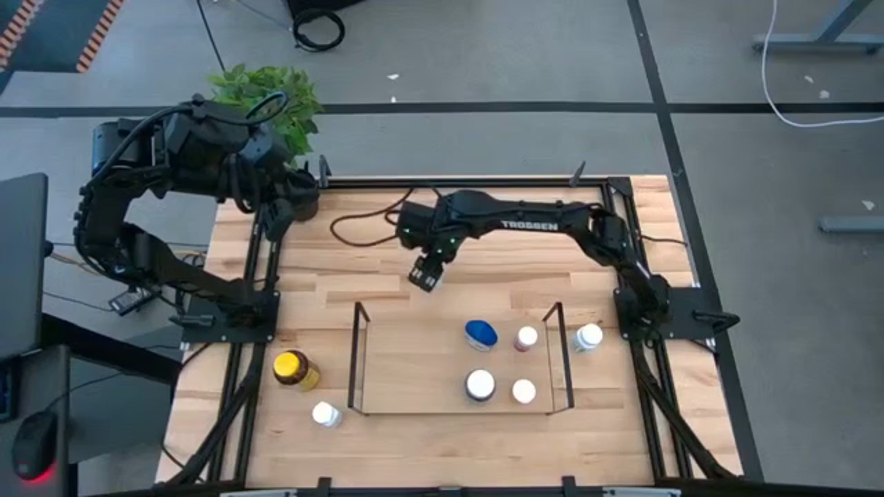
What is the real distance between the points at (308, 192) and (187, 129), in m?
0.20
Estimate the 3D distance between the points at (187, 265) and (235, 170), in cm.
30.9
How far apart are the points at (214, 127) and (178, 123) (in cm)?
3.6
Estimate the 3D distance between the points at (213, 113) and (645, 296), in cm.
82.0
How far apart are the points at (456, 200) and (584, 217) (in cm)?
21.2
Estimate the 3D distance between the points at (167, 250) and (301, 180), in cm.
26.9
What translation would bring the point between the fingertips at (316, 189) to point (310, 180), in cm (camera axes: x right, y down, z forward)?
-0.9, -1.4, -0.7
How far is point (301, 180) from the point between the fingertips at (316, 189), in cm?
2.7
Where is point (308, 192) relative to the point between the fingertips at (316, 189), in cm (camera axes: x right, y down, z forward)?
-0.3, 0.9, -3.4
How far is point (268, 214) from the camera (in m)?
0.58
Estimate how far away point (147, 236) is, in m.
0.69
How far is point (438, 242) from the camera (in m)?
0.84
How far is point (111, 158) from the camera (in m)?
0.47
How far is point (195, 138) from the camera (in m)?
0.49
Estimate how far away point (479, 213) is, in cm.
73.2
